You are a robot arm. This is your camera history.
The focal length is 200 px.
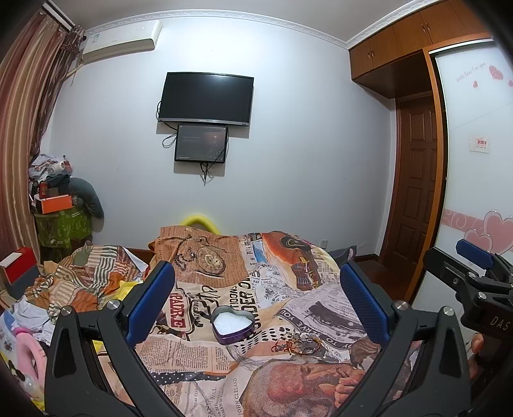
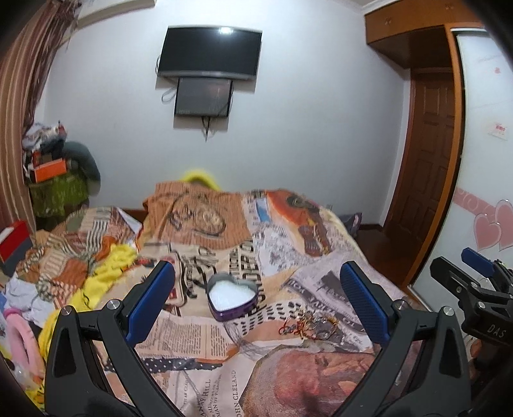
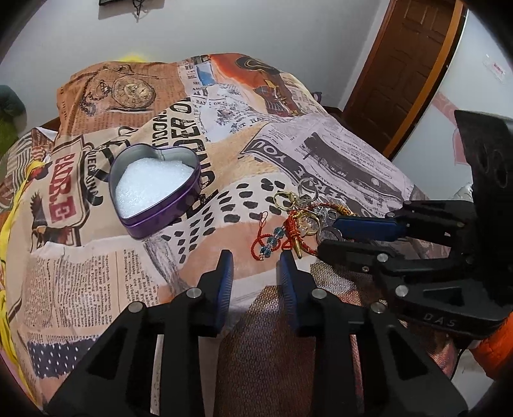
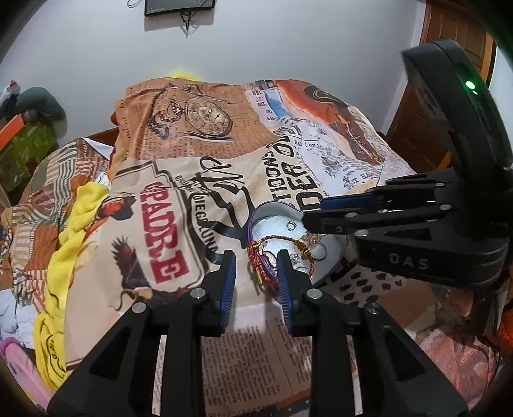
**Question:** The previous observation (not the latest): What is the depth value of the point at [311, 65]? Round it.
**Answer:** Approximately 5 feet.

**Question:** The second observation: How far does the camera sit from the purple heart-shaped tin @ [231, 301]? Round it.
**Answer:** Approximately 1 foot.

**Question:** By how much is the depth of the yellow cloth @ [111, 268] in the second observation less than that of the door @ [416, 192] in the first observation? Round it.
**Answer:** 4 feet.

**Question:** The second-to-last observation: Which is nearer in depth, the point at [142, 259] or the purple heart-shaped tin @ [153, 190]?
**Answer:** The point at [142, 259].

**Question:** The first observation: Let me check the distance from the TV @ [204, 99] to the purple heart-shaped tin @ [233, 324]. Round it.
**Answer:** Approximately 5 feet.

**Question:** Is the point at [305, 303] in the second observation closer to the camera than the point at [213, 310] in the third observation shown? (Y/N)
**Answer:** N.

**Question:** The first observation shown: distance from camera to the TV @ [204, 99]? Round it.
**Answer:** Approximately 4 feet.

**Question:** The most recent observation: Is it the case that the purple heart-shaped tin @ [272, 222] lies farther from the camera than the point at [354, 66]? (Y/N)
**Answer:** N.

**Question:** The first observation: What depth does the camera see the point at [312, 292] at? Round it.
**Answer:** Approximately 2 feet.

